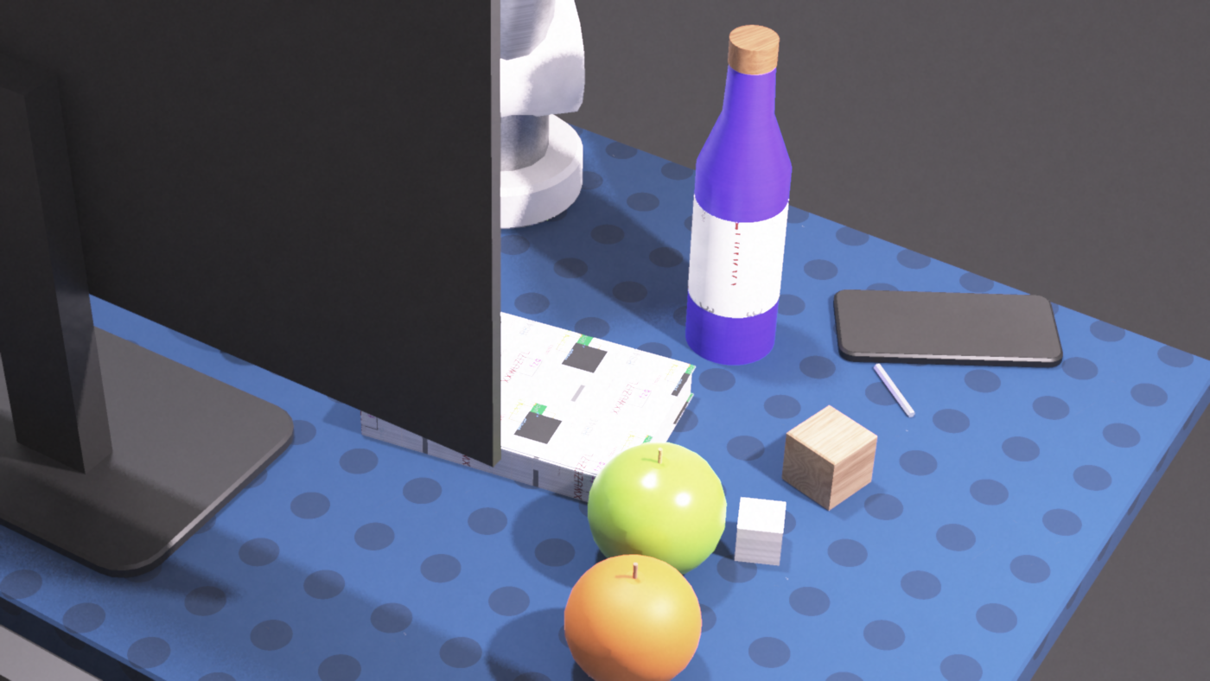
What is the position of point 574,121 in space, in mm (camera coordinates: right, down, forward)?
(-41, -295, 2933)

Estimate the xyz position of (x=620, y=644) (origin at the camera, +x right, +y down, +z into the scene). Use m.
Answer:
(0.009, 0.163, 1.168)

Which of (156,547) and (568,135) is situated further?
(568,135)

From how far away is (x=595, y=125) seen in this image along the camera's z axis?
9.601 feet

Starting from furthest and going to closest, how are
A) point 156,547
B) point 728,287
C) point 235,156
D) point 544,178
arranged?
point 544,178
point 728,287
point 156,547
point 235,156

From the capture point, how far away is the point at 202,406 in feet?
4.511

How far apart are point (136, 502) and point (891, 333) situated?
0.506 m

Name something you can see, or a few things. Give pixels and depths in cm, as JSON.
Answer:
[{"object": "bottle", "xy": [740, 212], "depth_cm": 136.1}, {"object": "cube", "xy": [760, 531], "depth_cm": 127.7}]

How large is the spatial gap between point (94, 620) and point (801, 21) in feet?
6.873

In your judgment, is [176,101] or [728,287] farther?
[728,287]

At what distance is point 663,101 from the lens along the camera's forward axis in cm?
297.8

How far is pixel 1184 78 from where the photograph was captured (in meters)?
3.064

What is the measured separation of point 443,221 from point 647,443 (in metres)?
0.250

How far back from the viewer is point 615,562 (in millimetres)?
1196

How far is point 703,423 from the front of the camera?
1.391 meters

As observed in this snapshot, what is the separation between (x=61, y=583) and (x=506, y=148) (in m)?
0.457

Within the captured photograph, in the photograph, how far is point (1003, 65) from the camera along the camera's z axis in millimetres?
3078

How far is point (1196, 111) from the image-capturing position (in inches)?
117.95
